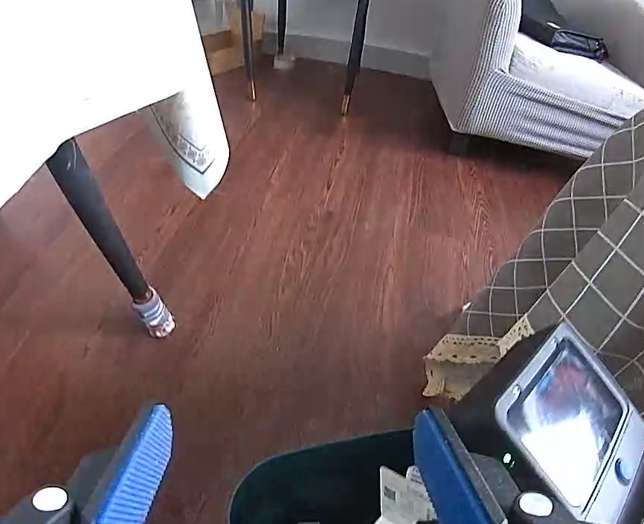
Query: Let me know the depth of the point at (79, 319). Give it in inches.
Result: Around 28.6in.
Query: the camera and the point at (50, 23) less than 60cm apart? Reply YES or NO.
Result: YES
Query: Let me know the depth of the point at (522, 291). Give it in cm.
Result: Approximately 51.0cm.
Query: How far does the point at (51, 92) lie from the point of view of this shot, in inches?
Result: Somewhere near 11.4in.
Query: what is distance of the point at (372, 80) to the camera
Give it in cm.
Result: Close to 159.8cm.
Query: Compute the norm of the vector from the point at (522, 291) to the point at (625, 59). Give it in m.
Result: It's about 1.108m.
